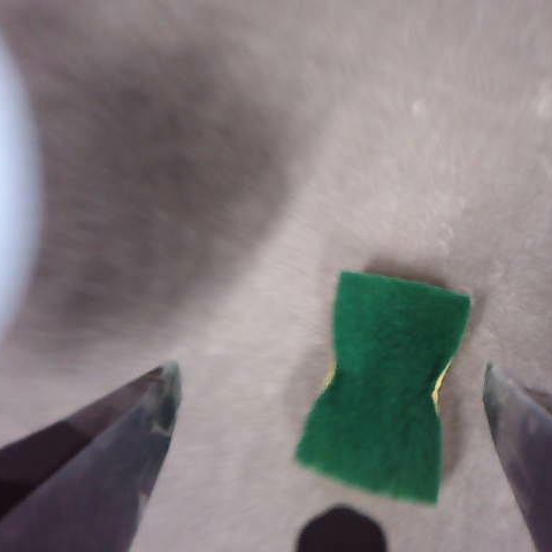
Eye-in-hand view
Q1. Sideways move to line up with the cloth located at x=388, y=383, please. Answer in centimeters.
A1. right by 2.7

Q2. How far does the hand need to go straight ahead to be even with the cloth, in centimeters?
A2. 9.8

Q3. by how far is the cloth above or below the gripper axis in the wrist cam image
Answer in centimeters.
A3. down by 6.7

